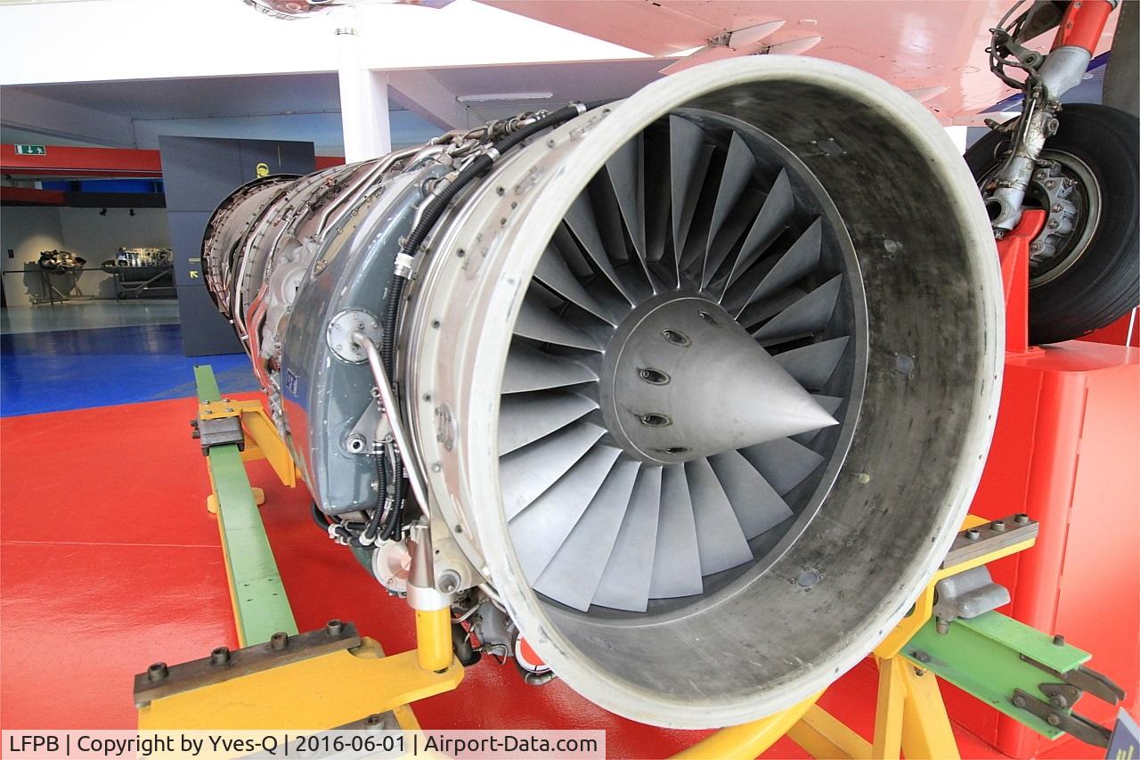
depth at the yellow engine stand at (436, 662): 41.5 inches.
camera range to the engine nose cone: 40.1 inches.
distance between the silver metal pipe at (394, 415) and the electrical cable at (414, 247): 9.3 inches.
